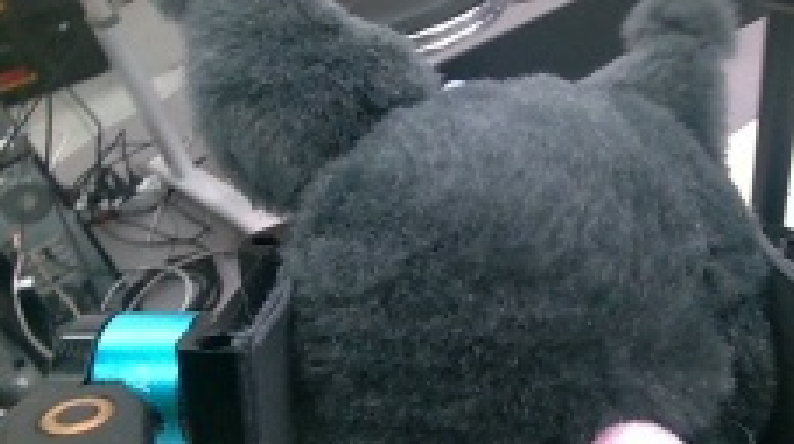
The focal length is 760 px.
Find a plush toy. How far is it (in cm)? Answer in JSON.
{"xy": [526, 246], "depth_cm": 8.0}
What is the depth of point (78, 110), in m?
2.222
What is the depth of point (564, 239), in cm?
8.1
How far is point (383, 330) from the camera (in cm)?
8.1
